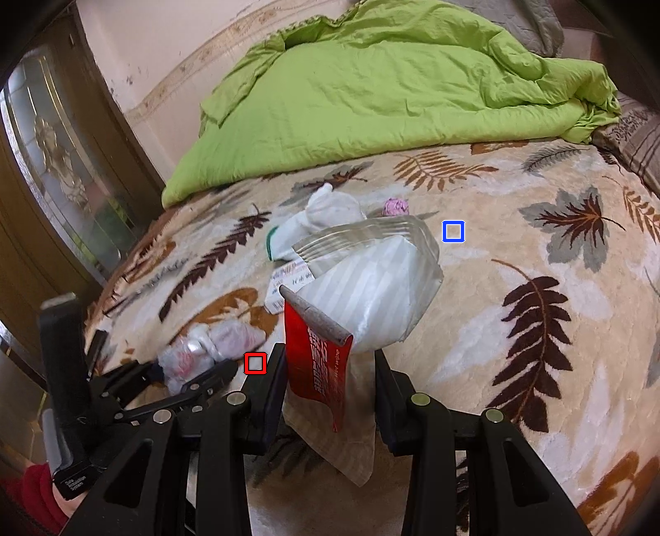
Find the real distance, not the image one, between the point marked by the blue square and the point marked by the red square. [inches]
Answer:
9
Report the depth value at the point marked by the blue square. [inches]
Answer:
9
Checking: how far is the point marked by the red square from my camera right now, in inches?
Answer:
8
